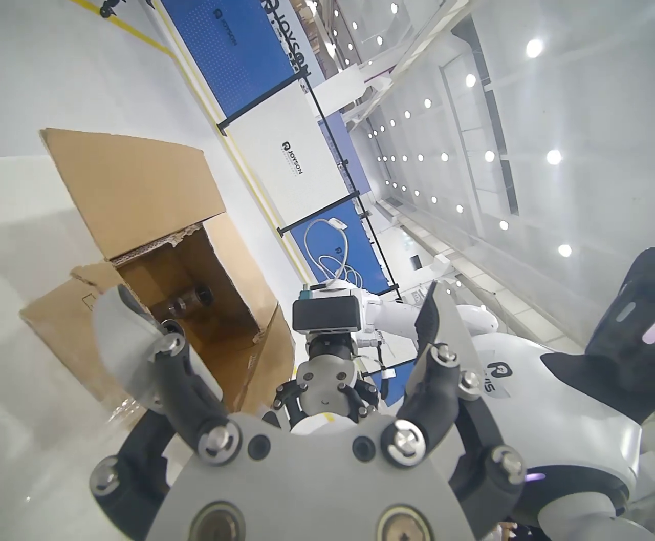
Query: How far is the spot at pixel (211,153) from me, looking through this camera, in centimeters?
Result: Roughly 235.5 centimeters from the viewpoint.
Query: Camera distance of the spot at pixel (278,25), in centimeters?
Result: About 239.7 centimeters from the camera.
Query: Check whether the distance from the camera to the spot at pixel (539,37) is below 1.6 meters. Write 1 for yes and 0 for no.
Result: 0
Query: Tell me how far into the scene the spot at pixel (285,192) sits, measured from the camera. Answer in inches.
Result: I'd estimate 117.6 inches.
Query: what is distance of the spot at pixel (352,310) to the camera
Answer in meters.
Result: 0.234 meters, roughly.
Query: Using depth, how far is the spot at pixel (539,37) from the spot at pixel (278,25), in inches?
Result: The distance is about 146.1 inches.
